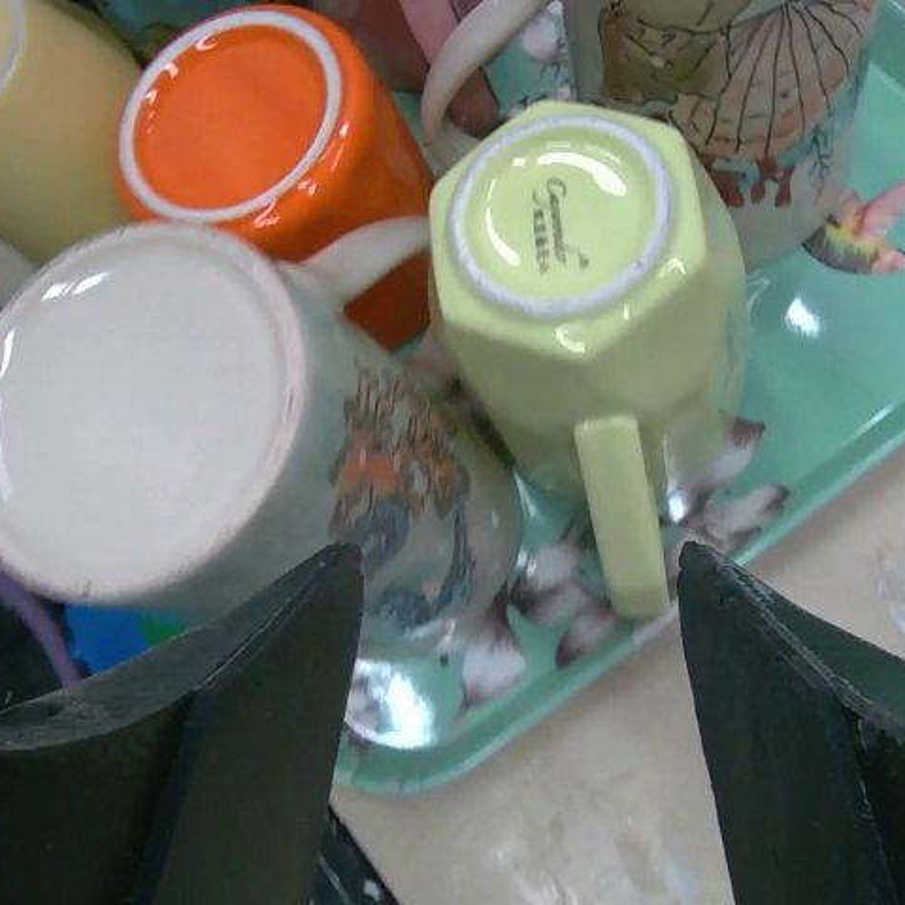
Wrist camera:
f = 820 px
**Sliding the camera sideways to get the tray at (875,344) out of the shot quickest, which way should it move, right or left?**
left

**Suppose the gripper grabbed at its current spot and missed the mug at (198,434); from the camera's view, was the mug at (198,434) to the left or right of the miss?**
left

